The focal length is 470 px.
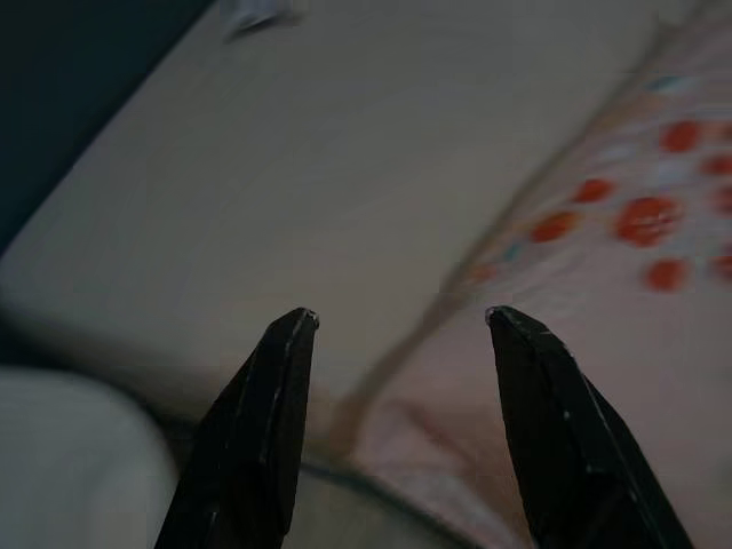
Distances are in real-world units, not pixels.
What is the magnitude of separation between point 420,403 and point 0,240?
63.1 cm

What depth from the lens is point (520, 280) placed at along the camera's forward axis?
30.3cm

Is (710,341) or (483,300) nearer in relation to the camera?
(710,341)

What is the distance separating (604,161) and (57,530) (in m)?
0.518

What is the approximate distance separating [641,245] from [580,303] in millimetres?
58

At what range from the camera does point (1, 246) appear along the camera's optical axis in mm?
615

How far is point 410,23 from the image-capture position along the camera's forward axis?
0.783m

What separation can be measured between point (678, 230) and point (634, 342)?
0.281 ft

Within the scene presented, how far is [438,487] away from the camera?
31.2 cm

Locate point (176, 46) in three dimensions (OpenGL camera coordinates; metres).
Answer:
(-0.335, 0.392, -0.802)

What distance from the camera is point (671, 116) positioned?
0.354 metres

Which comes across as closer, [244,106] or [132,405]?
[132,405]

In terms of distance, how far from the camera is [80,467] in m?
0.396

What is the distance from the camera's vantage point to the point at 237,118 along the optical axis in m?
0.723

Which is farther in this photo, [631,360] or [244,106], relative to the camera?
[244,106]

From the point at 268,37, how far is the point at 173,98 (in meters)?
0.191

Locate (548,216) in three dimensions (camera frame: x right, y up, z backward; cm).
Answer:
(12.8, 4.1, -33.9)

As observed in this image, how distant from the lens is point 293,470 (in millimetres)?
86

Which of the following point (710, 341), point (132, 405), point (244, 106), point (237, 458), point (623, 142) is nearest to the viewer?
point (237, 458)

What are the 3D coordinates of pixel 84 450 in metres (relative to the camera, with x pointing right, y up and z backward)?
(-0.249, -0.152, -0.403)

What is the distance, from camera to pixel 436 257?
0.460 meters

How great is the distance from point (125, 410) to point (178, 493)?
1.441 ft

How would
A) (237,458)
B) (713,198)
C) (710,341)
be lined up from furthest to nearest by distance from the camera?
(713,198)
(710,341)
(237,458)
